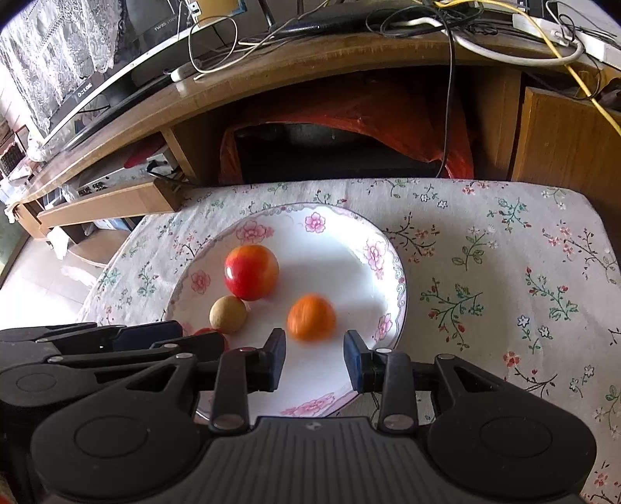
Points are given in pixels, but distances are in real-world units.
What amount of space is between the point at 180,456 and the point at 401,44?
29.6 centimetres

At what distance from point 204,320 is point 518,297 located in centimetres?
24.7

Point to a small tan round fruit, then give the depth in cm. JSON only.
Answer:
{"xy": [228, 314], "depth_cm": 20.6}

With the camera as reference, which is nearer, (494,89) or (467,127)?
(494,89)

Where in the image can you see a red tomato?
[226,342]

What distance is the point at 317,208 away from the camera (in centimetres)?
23.8

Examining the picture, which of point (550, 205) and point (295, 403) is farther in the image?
point (550, 205)

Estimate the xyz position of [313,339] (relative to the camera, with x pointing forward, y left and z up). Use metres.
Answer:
(0.189, 0.000, -0.046)

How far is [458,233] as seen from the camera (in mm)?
221

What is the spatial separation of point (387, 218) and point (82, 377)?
0.250 meters

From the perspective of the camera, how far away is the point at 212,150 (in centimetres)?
38.1

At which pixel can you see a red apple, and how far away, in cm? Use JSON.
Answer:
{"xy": [251, 272], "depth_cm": 20.9}

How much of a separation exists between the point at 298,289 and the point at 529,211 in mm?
221

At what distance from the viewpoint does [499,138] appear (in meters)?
0.281

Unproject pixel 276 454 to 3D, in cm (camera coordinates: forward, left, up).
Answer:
(4.7, 0.7, -3.6)

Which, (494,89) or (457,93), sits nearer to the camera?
(494,89)

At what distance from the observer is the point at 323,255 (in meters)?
0.236

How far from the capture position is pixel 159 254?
1.042 feet

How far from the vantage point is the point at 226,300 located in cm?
20.9

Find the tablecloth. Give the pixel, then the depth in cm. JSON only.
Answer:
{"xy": [505, 271], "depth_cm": 18.6}

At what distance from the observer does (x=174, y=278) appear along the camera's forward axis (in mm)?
283

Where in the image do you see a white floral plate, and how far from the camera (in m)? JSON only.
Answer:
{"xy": [342, 240], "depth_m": 0.230}
